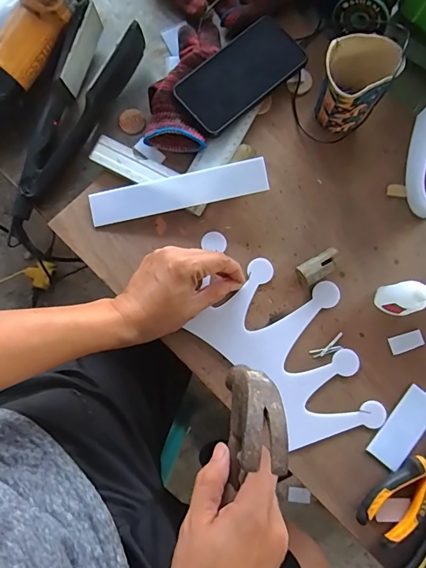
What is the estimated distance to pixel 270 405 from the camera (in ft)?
1.009

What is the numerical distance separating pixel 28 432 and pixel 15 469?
0.128 ft

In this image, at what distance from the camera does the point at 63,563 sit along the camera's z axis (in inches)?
12.71

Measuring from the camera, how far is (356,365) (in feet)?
1.546

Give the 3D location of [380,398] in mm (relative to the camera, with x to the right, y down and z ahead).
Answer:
(190, 130, 468)

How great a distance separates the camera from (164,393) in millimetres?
589

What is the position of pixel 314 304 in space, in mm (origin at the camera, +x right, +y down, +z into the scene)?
(118, 24, 482)

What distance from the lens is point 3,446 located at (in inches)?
15.62

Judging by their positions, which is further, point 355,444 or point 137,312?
point 355,444

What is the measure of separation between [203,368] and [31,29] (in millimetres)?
447

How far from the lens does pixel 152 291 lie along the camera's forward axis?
0.411 m

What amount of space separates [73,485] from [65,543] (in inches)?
2.27

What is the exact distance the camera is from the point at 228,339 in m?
0.472

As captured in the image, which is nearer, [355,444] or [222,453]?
[222,453]

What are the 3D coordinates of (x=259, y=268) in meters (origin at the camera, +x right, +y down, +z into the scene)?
(0.055, -0.018, 0.486)

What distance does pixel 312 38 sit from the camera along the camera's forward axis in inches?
21.10

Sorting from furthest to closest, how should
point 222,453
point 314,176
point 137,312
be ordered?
point 314,176
point 137,312
point 222,453

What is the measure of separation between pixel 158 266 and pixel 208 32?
0.343 metres

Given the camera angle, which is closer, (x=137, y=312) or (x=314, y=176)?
(x=137, y=312)

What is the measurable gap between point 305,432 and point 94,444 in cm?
23.0

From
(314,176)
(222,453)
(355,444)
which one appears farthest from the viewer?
(314,176)

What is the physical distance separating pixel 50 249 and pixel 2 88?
813 millimetres

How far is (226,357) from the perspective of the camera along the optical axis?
0.470 meters
